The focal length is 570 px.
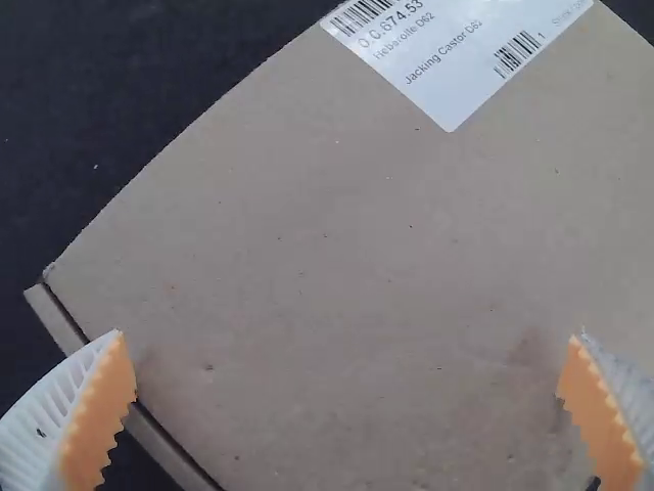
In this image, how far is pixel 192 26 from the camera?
0.754 feet

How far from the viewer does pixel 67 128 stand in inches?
8.53

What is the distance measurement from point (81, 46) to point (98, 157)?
0.212 ft

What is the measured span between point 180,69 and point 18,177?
0.296 feet

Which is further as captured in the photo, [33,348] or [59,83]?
[59,83]

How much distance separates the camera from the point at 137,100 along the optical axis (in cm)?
22.1

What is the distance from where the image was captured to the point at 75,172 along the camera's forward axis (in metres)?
0.213

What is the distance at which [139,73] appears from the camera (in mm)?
223

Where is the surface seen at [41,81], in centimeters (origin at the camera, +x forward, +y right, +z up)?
(22.0, -15.1, 8.5)

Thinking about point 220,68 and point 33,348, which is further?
point 220,68

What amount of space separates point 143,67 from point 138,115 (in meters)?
0.025

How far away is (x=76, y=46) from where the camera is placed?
0.225 m

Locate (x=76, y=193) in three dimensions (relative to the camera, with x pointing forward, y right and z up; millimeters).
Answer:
(211, -117, 26)

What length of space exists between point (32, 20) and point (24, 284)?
14.4 cm

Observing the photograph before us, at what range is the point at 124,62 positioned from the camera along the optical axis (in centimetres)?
22.4

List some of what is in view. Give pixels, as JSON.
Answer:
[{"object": "lid", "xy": [358, 266]}]

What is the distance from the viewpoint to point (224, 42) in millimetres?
229
